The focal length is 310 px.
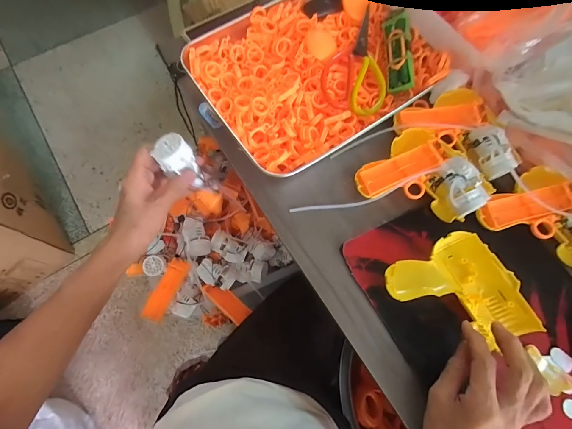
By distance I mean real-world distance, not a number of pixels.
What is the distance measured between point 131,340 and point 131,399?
6.80 inches

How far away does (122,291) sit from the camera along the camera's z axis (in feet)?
3.379

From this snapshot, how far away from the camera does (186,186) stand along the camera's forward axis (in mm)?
338

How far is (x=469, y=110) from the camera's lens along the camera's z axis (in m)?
0.412

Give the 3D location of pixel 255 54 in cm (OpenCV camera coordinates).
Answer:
(-4.4, -22.7, 43.6)

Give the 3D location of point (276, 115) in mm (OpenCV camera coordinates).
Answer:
(-12, -131, 406)

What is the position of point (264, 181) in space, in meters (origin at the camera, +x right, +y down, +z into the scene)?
(-0.028, -0.043, 0.398)

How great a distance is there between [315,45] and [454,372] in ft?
1.369

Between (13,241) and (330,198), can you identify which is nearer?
(330,198)

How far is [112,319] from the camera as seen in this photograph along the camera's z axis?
1.010 m

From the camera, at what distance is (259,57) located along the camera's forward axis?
0.438 metres

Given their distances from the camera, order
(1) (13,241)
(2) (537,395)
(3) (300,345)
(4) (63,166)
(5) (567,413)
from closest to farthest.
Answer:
1. (2) (537,395)
2. (5) (567,413)
3. (3) (300,345)
4. (1) (13,241)
5. (4) (63,166)

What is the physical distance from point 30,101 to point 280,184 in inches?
58.88

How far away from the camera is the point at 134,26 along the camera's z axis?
1284 mm

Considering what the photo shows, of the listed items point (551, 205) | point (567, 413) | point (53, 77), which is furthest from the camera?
point (53, 77)

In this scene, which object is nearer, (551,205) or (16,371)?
(16,371)

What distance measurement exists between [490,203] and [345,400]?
0.359 meters

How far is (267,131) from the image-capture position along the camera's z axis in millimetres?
384

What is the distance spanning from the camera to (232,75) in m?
0.422

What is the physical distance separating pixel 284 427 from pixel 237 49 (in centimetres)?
48.7

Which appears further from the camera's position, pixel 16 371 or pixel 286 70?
pixel 286 70

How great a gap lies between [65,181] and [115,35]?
671 millimetres

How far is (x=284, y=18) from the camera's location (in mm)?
434
